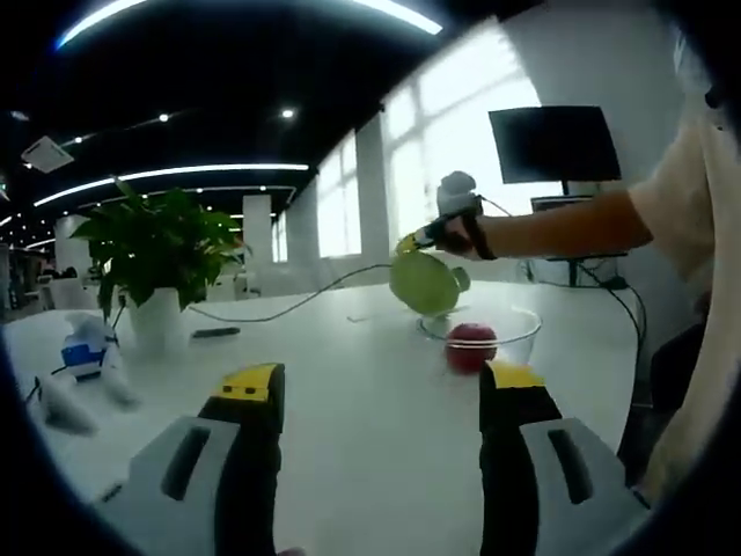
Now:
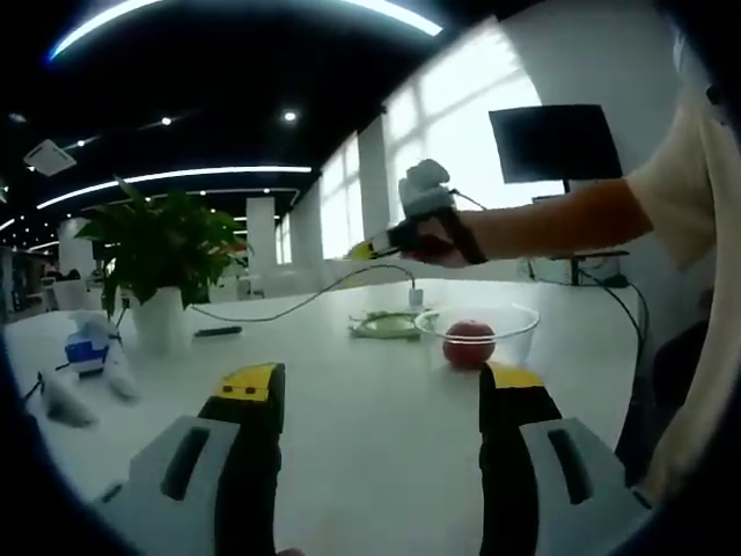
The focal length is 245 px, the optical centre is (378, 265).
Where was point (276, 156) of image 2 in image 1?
[273, 154]
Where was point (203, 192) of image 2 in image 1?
[199, 190]
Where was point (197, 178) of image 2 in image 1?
[194, 176]
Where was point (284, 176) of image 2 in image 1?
[281, 174]
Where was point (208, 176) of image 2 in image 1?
[205, 173]
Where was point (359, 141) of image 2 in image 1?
[357, 140]
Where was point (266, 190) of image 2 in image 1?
[263, 188]
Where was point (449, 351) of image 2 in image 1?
[450, 354]
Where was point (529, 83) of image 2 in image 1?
[529, 84]
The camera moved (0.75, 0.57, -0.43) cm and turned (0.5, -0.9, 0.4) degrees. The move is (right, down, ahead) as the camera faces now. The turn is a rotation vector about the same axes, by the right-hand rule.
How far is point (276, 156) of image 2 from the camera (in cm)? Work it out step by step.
Match in image 1: (273, 154)
Lens distortion: too large to triangulate
Depth by eye ≈ 361.2 cm
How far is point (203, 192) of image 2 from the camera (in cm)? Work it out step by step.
Match in image 1: (199, 190)
Lens distortion: too large to triangulate
Depth by eye ≈ 384.9 cm
